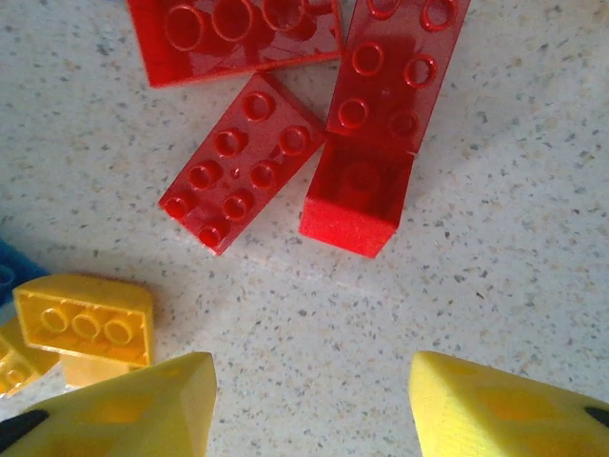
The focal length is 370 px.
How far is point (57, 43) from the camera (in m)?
0.144
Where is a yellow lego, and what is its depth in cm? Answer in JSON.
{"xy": [72, 314], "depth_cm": 17.0}
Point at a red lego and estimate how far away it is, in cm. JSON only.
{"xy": [193, 40], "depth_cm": 11.6}
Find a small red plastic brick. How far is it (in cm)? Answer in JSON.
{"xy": [267, 133], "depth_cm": 12.6}
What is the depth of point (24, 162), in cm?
16.7
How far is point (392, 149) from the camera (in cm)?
12.6
